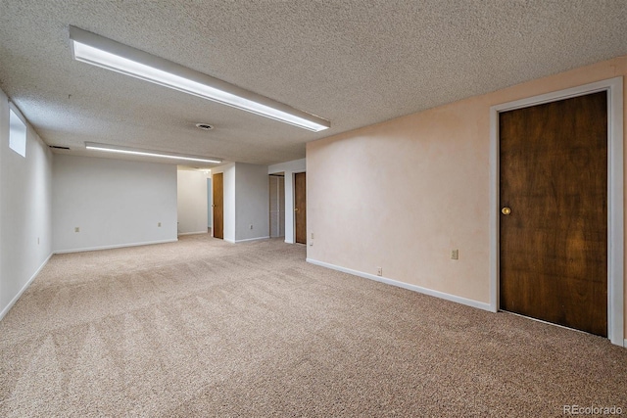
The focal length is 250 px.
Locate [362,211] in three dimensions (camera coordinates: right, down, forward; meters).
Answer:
(0.77, 0.05, 3.90)

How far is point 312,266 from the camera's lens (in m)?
4.52

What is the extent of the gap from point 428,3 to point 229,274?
13.0 feet

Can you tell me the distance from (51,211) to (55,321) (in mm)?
4558

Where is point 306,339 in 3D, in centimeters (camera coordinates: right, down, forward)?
(-6, 112, 215)

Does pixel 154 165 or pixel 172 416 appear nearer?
pixel 172 416

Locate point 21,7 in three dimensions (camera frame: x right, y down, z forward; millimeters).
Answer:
(-1659, -1145, 1424)

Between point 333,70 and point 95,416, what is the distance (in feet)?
9.26

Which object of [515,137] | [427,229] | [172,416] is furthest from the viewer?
[427,229]

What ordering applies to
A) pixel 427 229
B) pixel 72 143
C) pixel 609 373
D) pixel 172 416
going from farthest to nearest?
pixel 72 143 → pixel 427 229 → pixel 609 373 → pixel 172 416

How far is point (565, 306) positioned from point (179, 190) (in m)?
9.69

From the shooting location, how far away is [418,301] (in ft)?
9.72

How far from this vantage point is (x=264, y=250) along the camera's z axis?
239 inches

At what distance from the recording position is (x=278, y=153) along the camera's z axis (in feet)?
19.2

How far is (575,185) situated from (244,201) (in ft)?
22.0

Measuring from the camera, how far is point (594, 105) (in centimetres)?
216

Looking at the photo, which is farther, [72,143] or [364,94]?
[72,143]

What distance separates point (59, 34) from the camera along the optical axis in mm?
1667

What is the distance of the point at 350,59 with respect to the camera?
2.00 m

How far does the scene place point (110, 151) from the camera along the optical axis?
5273 millimetres

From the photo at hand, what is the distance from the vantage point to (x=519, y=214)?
2561 millimetres

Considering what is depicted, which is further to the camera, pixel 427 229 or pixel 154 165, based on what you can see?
pixel 154 165

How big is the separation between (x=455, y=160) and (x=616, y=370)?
2101 millimetres
